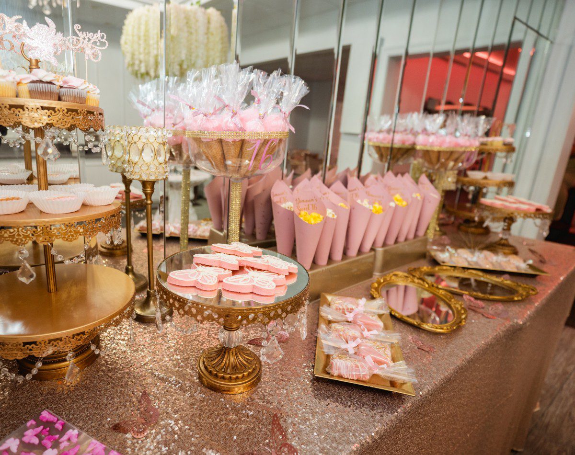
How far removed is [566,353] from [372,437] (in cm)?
280

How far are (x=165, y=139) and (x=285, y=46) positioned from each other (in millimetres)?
776

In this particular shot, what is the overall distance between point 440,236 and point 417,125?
657 mm

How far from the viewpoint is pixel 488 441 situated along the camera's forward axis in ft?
4.23

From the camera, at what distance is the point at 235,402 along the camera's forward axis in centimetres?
69

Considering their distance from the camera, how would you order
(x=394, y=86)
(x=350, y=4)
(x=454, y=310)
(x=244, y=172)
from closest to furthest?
(x=244, y=172), (x=454, y=310), (x=350, y=4), (x=394, y=86)

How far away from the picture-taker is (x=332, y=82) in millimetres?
1502

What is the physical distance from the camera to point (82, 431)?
59 cm

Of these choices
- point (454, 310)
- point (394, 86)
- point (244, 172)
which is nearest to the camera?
point (244, 172)

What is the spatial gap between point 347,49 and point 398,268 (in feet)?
3.18

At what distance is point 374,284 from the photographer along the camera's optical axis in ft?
4.06

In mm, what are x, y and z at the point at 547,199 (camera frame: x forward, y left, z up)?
(3311, -2413, 260)

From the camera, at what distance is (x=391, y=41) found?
1.88 m

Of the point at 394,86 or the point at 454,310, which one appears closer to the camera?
the point at 454,310

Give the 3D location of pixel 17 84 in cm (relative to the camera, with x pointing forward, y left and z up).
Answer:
(60, 46, 24)

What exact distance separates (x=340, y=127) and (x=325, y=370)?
1.18 metres

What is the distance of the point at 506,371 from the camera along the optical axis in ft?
4.01

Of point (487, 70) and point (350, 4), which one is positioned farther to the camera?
point (487, 70)

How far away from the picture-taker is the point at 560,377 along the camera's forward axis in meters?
2.38

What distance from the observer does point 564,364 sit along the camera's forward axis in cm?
250

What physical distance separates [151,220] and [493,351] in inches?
40.6

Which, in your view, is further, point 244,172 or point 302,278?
point 244,172

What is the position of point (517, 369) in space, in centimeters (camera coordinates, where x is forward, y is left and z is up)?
(134, -86, -53)
